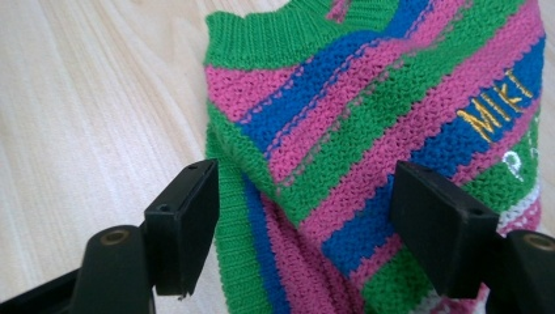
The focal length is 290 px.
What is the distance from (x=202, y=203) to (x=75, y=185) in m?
0.090

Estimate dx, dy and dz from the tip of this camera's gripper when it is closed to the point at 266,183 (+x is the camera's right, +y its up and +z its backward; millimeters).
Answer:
(-12, -3, 15)

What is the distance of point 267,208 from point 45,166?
107 millimetres

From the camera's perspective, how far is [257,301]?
4.56 inches

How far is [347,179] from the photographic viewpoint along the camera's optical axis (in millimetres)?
94

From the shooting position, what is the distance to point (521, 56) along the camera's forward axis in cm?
10.9

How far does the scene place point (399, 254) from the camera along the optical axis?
0.086 metres

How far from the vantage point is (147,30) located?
15.1 cm

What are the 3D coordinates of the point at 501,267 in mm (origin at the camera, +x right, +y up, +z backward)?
(48, -24, -61)

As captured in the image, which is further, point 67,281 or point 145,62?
point 145,62

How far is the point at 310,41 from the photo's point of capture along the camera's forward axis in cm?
10.7

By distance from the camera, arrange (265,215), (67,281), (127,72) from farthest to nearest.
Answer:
(127,72), (265,215), (67,281)

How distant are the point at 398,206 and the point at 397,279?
2.2cm

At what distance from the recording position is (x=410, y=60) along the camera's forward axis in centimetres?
10.9

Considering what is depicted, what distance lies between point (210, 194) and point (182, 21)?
0.367 ft

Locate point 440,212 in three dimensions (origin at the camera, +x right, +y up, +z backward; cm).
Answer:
(4.0, -1.4, -7.0)

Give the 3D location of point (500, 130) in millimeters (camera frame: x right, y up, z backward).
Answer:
(79, 9, -100)

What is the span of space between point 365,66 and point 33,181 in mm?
157

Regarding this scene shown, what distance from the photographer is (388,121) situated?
3.64 inches

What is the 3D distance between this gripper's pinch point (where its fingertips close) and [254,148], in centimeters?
2.4

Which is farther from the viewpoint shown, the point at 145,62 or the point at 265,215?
the point at 145,62

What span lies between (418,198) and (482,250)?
0.061ft

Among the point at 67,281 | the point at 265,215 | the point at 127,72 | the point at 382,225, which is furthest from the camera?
the point at 127,72

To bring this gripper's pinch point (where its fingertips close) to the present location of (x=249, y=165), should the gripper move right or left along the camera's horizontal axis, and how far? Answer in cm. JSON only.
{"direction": "left", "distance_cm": 1.8}

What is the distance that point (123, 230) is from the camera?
0.066m

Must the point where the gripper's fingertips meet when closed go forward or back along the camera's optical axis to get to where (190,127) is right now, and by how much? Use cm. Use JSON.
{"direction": "forward", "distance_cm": 2.5}

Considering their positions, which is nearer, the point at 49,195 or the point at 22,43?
the point at 49,195
